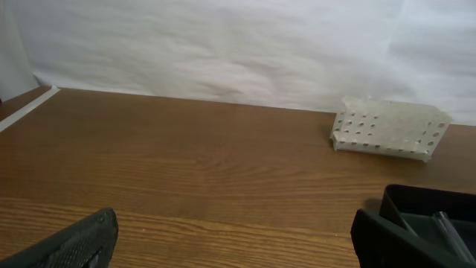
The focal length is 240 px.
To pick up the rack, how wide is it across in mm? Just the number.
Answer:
104
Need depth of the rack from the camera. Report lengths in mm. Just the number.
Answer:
441
